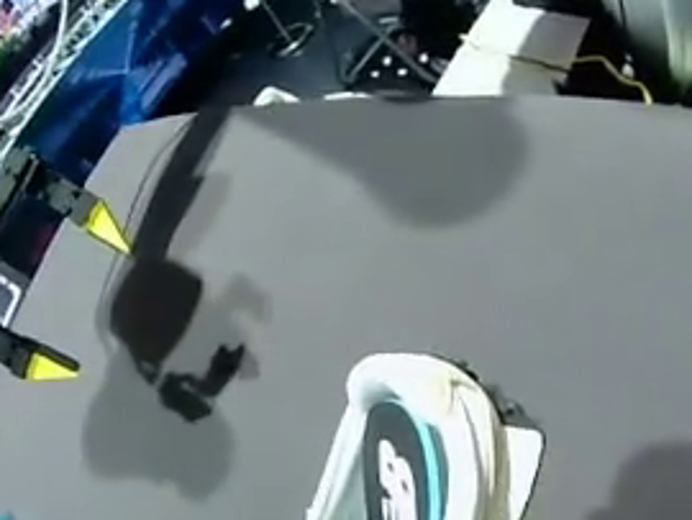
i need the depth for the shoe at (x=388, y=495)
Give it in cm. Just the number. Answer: 24.6
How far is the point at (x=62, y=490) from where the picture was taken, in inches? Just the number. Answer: 20.6
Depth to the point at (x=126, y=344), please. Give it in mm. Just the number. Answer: 566
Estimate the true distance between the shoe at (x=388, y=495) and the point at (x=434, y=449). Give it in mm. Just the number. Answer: 43
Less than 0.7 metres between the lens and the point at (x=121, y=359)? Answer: Yes
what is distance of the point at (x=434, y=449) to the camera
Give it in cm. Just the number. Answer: 22.3
